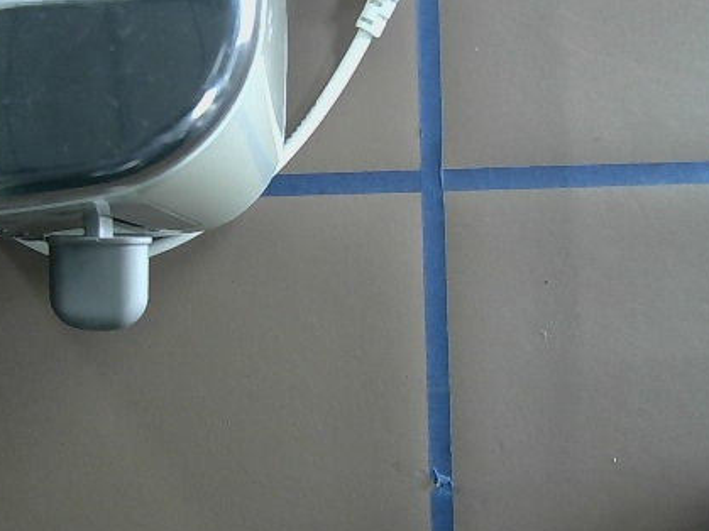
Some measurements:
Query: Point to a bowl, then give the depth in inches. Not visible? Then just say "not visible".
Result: not visible
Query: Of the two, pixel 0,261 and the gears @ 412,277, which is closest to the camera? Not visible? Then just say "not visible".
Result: not visible
